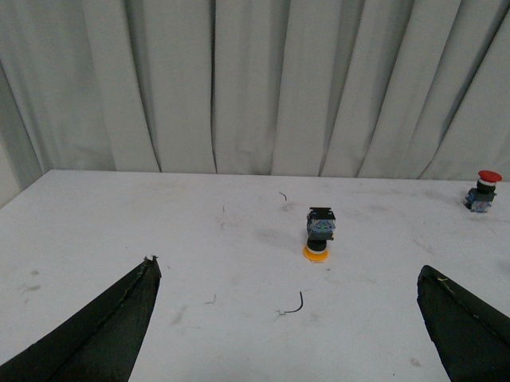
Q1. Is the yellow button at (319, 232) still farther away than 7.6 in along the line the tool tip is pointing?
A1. yes

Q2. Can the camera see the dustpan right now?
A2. no

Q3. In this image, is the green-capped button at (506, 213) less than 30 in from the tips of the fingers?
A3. green-capped button not found

